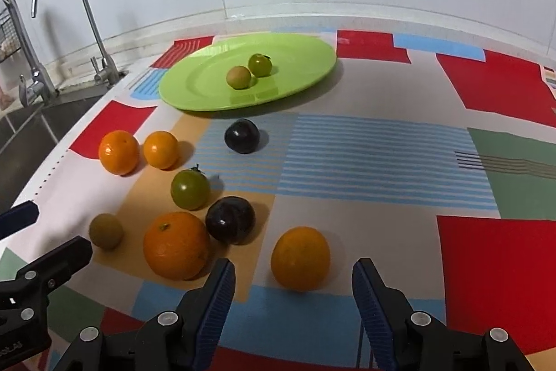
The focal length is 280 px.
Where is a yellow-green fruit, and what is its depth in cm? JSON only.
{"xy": [105, 228], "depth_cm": 16.2}
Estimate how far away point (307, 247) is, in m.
0.135
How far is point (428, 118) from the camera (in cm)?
24.1
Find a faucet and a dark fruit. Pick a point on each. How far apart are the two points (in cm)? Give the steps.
Faucet: at (108, 75), depth ≈ 39.9 cm
Dark fruit: at (229, 217), depth ≈ 15.4 cm
Gap across the image ≈ 37.3 cm
Depth gap = 39.9 - 15.4 = 24.5 cm
Straight-line distance = √(gap across the image² + depth gap²) = √(37.3² + 24.5²) = 44.6 cm
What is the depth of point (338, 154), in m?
0.216
